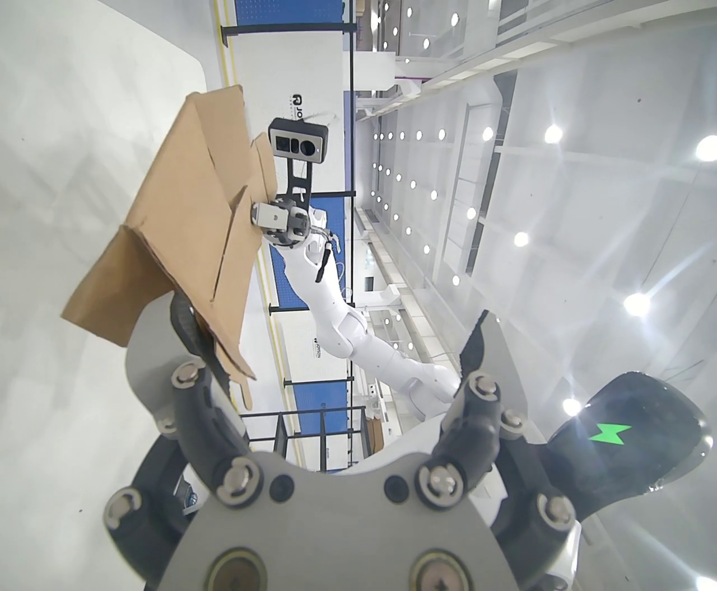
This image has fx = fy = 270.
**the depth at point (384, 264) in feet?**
22.7 ft

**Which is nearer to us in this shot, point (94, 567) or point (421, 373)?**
Point (94, 567)

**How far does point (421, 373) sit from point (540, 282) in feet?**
14.0 ft

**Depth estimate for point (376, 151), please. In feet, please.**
23.0 ft

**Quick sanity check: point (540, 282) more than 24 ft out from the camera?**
No

